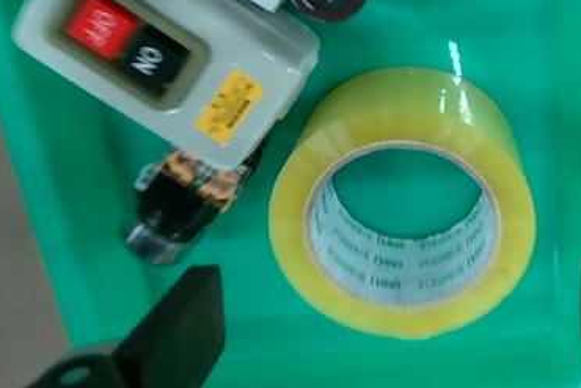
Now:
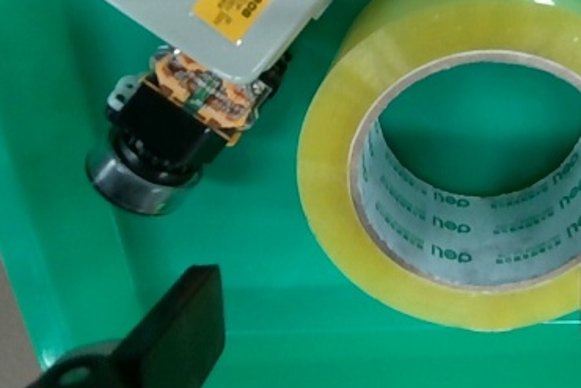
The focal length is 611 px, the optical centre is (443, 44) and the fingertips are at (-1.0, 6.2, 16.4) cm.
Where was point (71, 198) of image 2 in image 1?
[108, 254]
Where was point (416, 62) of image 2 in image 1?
[350, 147]
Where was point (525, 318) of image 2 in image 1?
[439, 328]
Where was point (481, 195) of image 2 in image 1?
[413, 238]
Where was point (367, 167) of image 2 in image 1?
[321, 222]
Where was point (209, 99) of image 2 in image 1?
[207, 180]
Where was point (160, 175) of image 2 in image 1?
[174, 235]
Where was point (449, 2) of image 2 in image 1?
[372, 105]
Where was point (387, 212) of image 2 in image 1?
[336, 255]
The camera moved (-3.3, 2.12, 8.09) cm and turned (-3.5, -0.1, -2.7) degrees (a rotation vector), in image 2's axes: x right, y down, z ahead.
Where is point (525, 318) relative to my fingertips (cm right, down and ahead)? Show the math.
Match in image 1: (439, 328)
Lens distortion: small
Without the rotation = (439, 328) rotated by (3.5, 0.1, 2.7) degrees = (428, 283)
Shift in x = 428 − 525 = -97 px
Pixels from centre = 428 − 443 = -15 px
Depth = (focal length × move right − pixels from centre × move ahead) / shift = (611 × (-3.3) − (-15) × 8.09) / (-97) = (-2016.3 − (-121.35)) / (-97) = -1894.95 / (-97) = 19.5 cm
Right of the camera = (x − centre x) × depth / focal length = (525 − 443) × 19.5 / 611 = 2.6 cm
Down from the camera = (y − centre y) × depth / focal length = (318 − 44) × 19.5 / 611 = 8.7 cm
From the fingertips = (right, down, depth) − fingertips = (2.6, 8.7, 19.5) − (-1.0, 6.2, 16.4) = (3.6, 2.5, 3.1) cm
Is that point where the fingertips would close? no
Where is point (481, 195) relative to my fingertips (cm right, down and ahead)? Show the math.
Match in image 1: (413, 238)
Lens distortion: small
Without the rotation = (413, 238) rotated by (3.5, 0.1, 2.7) degrees = (406, 196)
Shift in x = 406 − 481 = -75 px
Pixels from centre = 406 − 443 = -37 px
Depth = (focal length × move right − pixels from centre × move ahead) / shift = (611 × (-3.3) − (-37) × 8.09) / (-75) = (-2016.3 − (-299.33)) / (-75) = -1716.97 / (-75) = 22.9 cm
Right of the camera = (x − centre x) × depth / focal length = (481 − 443) × 22.9 / 611 = 1.4 cm
Down from the camera = (y − centre y) × depth / focal length = (195 − 44) × 22.9 / 611 = 5.7 cm
From the fingertips = (right, down, depth) − fingertips = (1.4, 5.7, 22.9) − (-1.0, 6.2, 16.4) = (2.4, -0.5, 6.5) cm
Is that point where the fingertips would close? no
